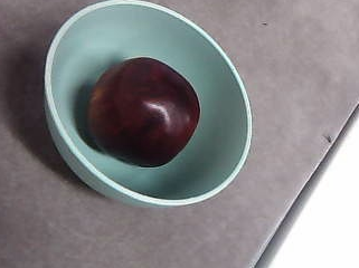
**is the plum at (x=144, y=112) thinner than 3 centimeters across**
nope

**Tell me which of the bowl at (x=227, y=107) and the plum at (x=144, y=112) is more distant from the lens.**
the bowl

